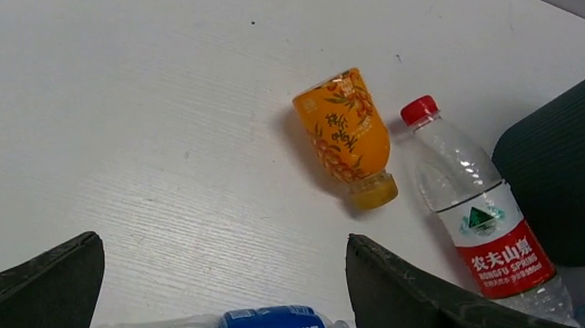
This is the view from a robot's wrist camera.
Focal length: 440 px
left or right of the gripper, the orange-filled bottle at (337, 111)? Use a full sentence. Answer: To line up with the orange-filled bottle at (337, 111), the gripper must shift right.
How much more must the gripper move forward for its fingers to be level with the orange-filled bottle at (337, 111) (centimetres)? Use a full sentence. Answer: Along the tool axis, the orange-filled bottle at (337, 111) sits beyond the tool tip by 19 centimeters.
